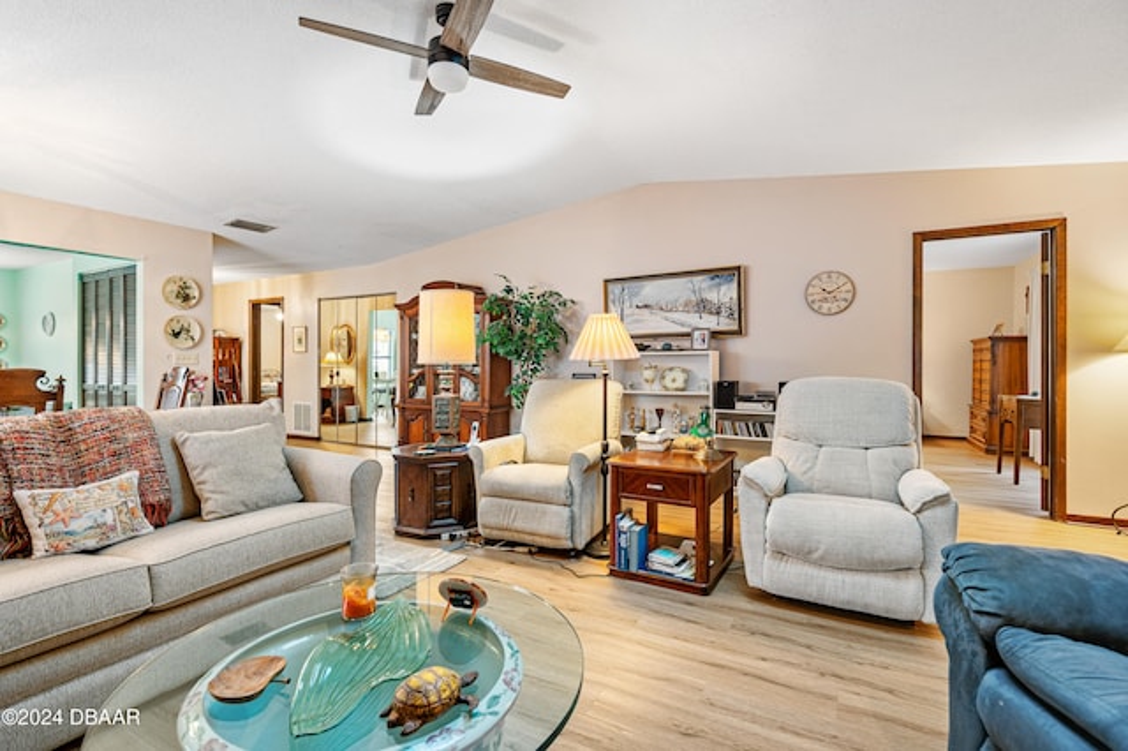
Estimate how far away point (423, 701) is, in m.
1.05
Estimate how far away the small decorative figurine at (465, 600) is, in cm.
148.8
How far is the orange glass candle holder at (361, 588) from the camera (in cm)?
143.7
